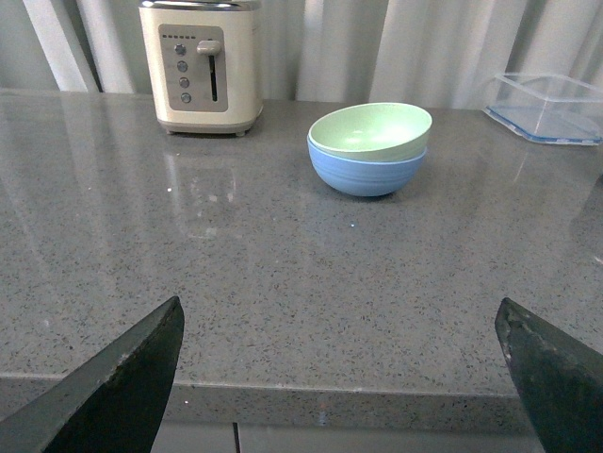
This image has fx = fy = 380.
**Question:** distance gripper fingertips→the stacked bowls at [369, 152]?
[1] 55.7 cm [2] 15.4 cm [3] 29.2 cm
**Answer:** [3] 29.2 cm

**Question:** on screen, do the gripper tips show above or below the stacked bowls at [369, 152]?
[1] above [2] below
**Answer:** [2] below

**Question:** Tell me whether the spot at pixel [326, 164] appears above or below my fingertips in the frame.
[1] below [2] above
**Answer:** [2] above

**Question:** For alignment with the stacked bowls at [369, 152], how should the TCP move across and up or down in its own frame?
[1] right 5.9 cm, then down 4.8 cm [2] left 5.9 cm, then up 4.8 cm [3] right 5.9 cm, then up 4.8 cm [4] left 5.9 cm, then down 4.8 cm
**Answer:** [1] right 5.9 cm, then down 4.8 cm

